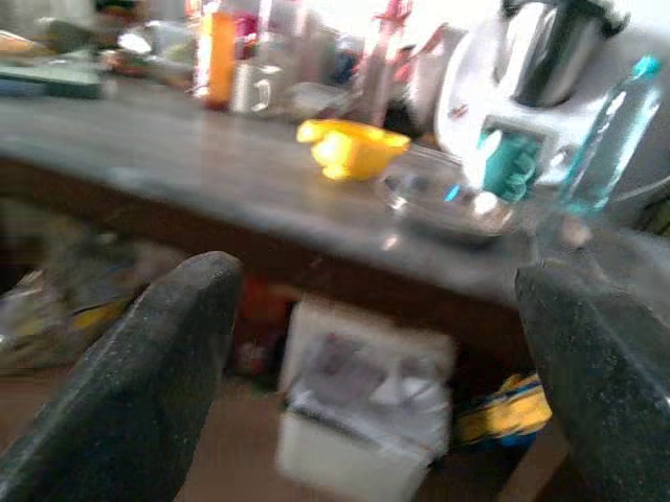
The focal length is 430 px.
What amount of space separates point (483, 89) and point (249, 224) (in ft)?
1.85

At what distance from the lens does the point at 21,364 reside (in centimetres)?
102.5

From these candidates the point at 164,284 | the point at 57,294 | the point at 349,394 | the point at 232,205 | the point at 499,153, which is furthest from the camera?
the point at 57,294

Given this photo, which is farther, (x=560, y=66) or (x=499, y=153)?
(x=560, y=66)

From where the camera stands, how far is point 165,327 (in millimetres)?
66

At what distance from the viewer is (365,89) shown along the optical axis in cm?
87.8

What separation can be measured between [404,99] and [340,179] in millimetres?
467

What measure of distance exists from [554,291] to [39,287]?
1.20m

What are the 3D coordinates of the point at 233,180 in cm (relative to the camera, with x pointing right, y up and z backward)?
(-10.6, 6.9, -45.8)

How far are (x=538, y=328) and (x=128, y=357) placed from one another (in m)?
0.08

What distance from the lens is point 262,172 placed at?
0.50 metres

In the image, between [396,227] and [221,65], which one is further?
[221,65]

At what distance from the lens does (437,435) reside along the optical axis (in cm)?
81.4

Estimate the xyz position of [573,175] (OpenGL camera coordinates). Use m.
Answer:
(0.379, 0.108, -0.658)

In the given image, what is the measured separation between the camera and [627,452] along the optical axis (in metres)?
0.06

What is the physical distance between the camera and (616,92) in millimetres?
591

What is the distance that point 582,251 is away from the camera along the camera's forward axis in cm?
49.1

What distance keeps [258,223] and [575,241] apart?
1.267 ft

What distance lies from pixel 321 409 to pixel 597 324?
799mm

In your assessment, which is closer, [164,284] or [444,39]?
[164,284]

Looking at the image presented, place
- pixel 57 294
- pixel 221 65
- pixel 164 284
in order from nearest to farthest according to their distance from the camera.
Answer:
pixel 164 284
pixel 221 65
pixel 57 294

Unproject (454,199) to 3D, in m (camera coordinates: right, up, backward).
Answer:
(0.146, 0.053, -0.502)

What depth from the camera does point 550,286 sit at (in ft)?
0.28
